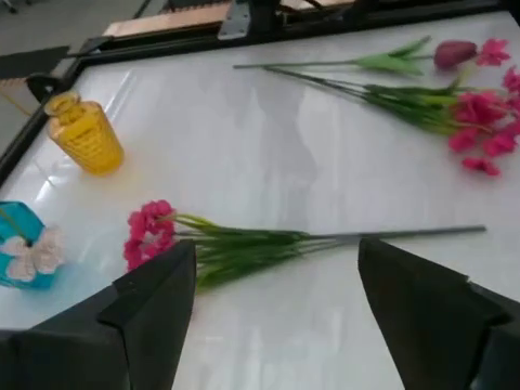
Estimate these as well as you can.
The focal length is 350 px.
<question>Quick check: is the yellow vase more than 20 centimeters away from the fingertips on the gripper, as the crow flies?
A: Yes B: No</question>
<answer>A: Yes</answer>
<question>Is the claw currently positioned right of the magenta sprig?
A: Yes B: No</question>
<answer>A: Yes</answer>
<question>On screen, relative to the magenta sprig, is the yellow vase up or down?
A: down B: up</question>
<answer>B: up</answer>
<question>Is the gripper's fingertip position short of the magenta sprig after moving 40 centimeters forward?
A: No B: Yes</question>
<answer>A: No</answer>
